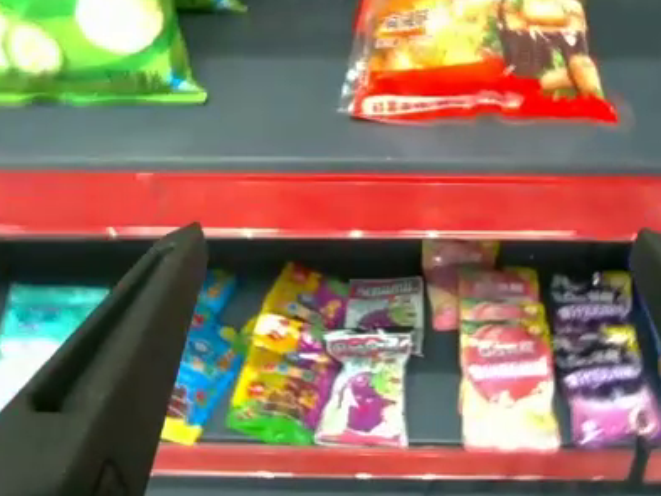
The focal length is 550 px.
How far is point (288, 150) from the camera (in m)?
0.338
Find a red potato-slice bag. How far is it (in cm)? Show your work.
Pixel: (483, 42)
Edge pixels: (354, 40), (587, 40)
Span in the image = 587 - 354 = 233 px
True span ≈ 15.3 cm
Distance = focal length * true span / span in the image = 550 * 15.3 / 233 = 36.1 cm
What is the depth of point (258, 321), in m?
0.719
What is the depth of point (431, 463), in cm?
64.1
